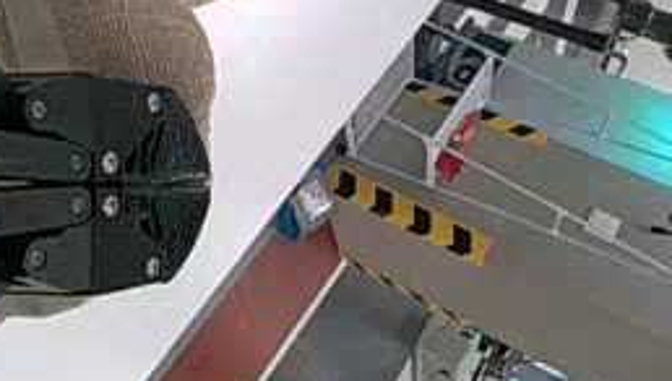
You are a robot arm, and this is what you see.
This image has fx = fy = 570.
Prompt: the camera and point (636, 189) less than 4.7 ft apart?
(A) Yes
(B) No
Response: B

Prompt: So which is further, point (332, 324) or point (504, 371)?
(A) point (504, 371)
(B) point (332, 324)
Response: A

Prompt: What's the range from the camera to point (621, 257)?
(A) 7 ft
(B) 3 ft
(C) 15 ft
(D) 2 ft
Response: A

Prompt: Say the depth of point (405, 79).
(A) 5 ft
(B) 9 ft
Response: B

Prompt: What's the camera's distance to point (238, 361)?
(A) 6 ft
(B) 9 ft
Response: B

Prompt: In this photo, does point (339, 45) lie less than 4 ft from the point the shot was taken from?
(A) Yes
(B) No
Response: A

